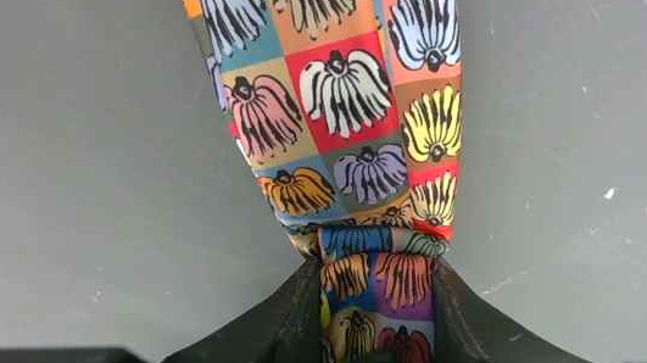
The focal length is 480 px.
The side-to-side move that centers the gripper on the fabric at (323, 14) is 1.1 cm to the left.
